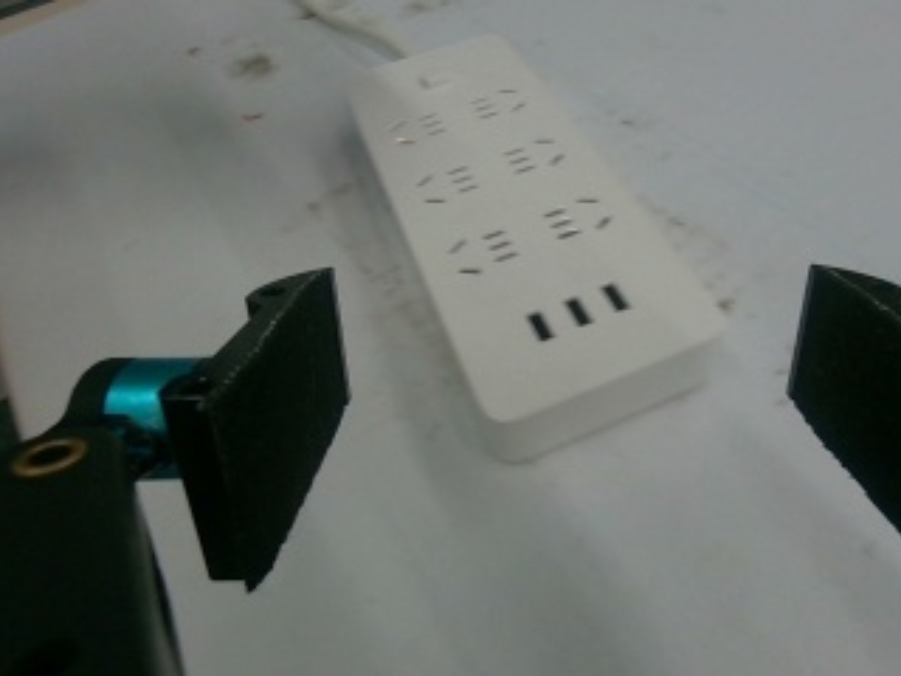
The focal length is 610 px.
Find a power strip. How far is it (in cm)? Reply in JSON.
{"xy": [575, 311], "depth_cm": 20.7}
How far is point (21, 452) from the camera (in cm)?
6.7
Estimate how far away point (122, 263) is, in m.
0.28
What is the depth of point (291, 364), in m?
0.09
